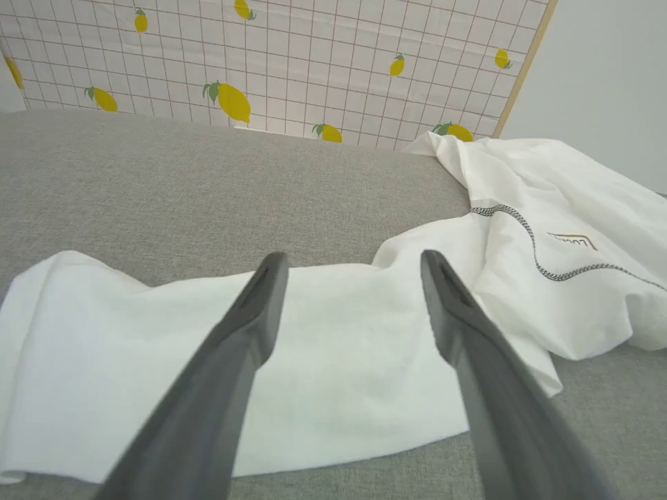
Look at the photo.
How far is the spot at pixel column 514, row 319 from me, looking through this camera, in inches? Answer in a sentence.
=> The spot at pixel column 514, row 319 lies at roughly 7.7 inches from the camera.
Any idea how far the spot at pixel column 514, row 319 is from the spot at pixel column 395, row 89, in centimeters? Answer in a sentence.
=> A string stretched from the spot at pixel column 514, row 319 to the spot at pixel column 395, row 89 would measure 75.7 centimeters.
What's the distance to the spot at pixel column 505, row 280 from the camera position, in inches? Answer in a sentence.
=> The z-distance from the camera to the spot at pixel column 505, row 280 is 8.2 inches.
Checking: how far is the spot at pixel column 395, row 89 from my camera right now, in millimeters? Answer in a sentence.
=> The depth of the spot at pixel column 395, row 89 is 814 millimeters.
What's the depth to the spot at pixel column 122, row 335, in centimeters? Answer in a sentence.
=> The depth of the spot at pixel column 122, row 335 is 16.7 centimeters.
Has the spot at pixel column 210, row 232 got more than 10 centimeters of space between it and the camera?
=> Yes
